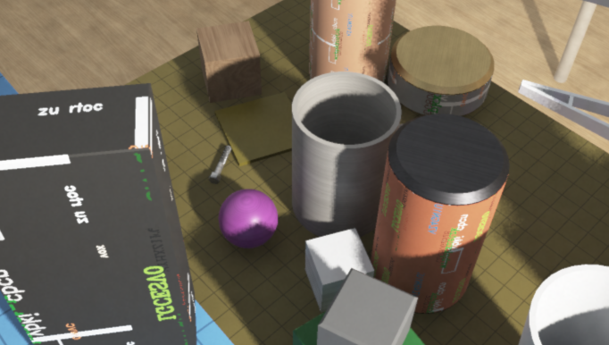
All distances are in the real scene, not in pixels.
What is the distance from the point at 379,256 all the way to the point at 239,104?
0.662ft

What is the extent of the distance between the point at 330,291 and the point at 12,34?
139.4 centimetres

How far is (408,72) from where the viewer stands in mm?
538

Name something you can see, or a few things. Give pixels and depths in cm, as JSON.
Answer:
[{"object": "ball", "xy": [247, 218], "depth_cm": 44.3}, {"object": "tile", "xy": [258, 128], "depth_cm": 54.0}, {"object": "can", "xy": [440, 71], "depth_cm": 54.0}]

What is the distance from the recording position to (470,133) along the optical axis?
0.376m

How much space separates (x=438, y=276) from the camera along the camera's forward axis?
1.317ft

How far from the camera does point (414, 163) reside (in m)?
0.361

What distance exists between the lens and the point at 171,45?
5.119 ft

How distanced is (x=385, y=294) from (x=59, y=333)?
0.181 meters

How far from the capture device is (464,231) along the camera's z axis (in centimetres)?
36.9

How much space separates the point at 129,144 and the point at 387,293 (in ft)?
0.487

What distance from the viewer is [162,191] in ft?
1.028

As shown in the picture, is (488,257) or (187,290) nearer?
(187,290)

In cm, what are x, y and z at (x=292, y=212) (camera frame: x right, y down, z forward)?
(-0.9, 2.9, 49.1)

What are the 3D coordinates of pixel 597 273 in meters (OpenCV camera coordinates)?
(0.143, 0.049, 0.331)

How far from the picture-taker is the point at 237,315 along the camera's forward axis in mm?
438

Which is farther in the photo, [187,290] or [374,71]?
[374,71]
